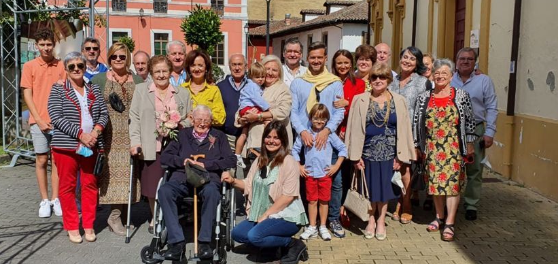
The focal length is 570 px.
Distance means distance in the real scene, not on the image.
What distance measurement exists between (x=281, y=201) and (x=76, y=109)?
2155 millimetres

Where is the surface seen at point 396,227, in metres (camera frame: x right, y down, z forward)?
(1.30, 1.05, 6.29)

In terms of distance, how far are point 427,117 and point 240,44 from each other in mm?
37367

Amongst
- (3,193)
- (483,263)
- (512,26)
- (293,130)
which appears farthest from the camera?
(512,26)

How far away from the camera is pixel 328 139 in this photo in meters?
5.70

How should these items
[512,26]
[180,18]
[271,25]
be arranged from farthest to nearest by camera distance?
1. [271,25]
2. [180,18]
3. [512,26]

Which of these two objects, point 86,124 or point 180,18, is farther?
point 180,18

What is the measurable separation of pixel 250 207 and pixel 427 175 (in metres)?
1.99

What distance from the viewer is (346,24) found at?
3576 centimetres

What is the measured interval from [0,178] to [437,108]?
249 inches

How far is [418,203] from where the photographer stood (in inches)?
287

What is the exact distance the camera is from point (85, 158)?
5467mm

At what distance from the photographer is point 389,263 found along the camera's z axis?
5.08 metres

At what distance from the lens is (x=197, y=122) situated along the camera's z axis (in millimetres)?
5293

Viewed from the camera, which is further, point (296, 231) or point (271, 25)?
point (271, 25)

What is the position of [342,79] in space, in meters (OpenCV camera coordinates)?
(0.69, -0.58, 6.25)

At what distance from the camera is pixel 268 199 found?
205 inches

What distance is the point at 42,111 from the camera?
626 centimetres

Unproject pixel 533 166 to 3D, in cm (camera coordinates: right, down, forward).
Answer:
(348, 47, 784)

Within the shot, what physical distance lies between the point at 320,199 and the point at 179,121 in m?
1.63

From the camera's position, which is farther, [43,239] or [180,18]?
[180,18]

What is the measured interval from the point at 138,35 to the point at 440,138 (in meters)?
37.1

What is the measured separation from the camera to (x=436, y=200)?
6133 millimetres
